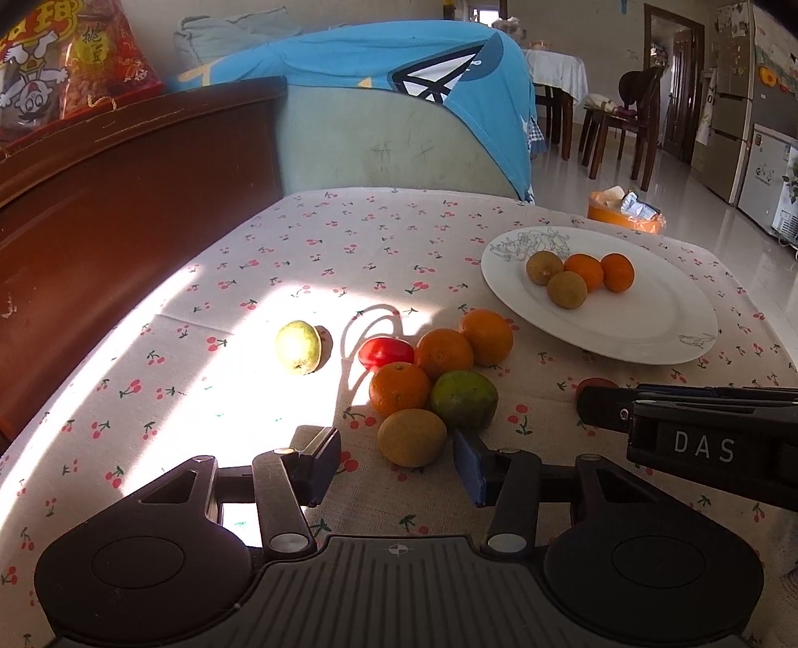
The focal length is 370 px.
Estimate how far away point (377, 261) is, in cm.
31.3
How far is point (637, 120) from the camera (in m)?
1.588
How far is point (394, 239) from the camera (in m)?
0.350
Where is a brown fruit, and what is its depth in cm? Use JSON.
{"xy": [544, 264], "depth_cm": 26.1}
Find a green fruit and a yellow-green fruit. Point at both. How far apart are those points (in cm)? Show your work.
Green fruit: at (464, 399), depth ≈ 16.6 cm
Yellow-green fruit: at (411, 437), depth ≈ 15.9 cm
Difference in the image plane ≈ 2.8 cm
Depth difference = 16.6 − 15.9 = 0.7 cm
Total distance = √(difference in the image plane² + depth difference²) = √(2.8² + 0.7²) = 2.9 cm
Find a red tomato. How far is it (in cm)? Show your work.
Pixel: (378, 352)
Edges: (358, 358), (411, 346)
Size in pixels = √((411 − 358)² + (358 − 346)²) = 54 px
Physical size ≈ 3.0 cm
Depth = focal length × physical size / size in pixels = 370 × 3.0 / 54 = 20.6 cm
